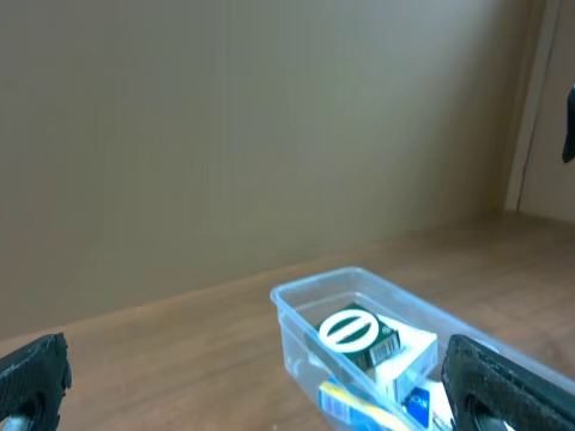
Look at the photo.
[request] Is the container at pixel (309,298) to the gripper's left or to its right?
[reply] right
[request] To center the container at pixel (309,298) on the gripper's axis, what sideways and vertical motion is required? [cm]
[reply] right 6.1 cm, down 22.1 cm
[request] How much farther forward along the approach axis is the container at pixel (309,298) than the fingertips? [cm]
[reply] approximately 30.5 cm
